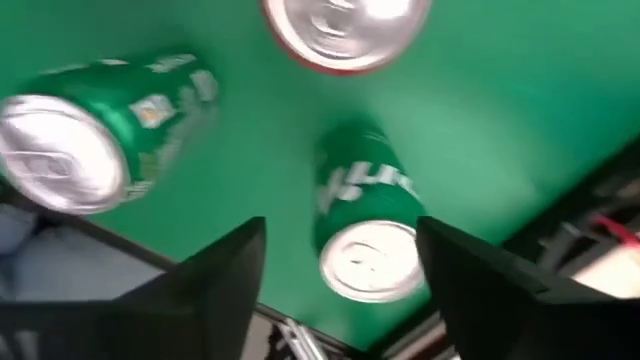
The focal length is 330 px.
the silver-topped can @ <345, 35> from fingertips, gripper axes (millimeters; positive means right and down and forward) ... (-1, -63, 30)
the green can @ <98, 120> offset above or below gripper aim (wrist camera) (millimeters; use signs: + is down) ... -31
the green can @ <98, 120> lateral side relative to the gripper ... left
forward reach from the jaw tips to the green can @ <98, 120> (millimeters) ... 35
